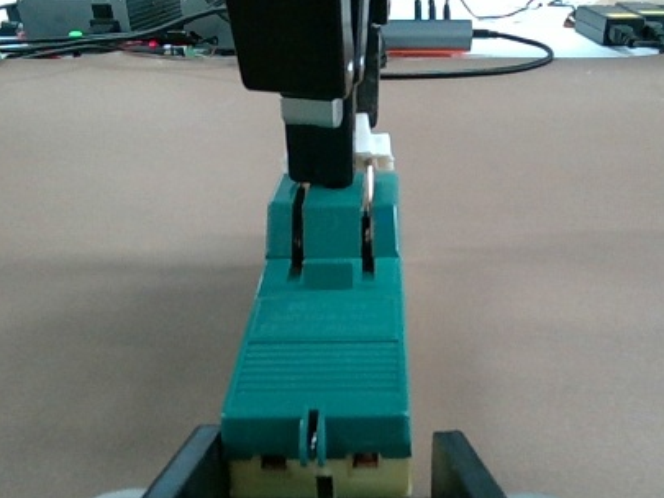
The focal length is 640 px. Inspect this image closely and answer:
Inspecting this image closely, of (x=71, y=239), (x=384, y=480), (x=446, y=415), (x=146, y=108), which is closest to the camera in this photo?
(x=384, y=480)

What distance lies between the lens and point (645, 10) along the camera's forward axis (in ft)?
2.336

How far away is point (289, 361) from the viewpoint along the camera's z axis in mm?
159

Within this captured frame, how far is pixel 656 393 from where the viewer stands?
179 mm

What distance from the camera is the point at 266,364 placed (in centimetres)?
15.8

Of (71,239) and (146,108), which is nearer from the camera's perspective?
(71,239)

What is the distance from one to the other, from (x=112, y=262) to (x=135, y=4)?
1.665 ft

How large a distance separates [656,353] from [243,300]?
0.144m

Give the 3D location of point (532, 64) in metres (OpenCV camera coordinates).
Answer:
(0.179, -0.165, 0.554)

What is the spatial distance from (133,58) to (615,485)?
0.614m

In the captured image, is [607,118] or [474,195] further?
[607,118]

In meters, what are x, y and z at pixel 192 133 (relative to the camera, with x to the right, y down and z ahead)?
(-0.090, -0.075, 0.423)

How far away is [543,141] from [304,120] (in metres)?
0.240

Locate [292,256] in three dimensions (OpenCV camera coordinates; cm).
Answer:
(-1.2, 0.2, 20.2)

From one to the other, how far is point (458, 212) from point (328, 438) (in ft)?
0.575

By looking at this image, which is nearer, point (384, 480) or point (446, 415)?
point (384, 480)

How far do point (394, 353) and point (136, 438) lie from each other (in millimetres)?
76

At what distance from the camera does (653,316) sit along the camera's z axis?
213 millimetres

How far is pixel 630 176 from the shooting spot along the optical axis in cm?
32.6

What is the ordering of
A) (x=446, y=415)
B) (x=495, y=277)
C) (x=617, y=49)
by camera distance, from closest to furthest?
(x=446, y=415) < (x=495, y=277) < (x=617, y=49)

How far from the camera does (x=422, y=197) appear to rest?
0.314 metres

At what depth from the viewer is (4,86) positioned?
557 millimetres

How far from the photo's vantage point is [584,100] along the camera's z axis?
0.457 metres
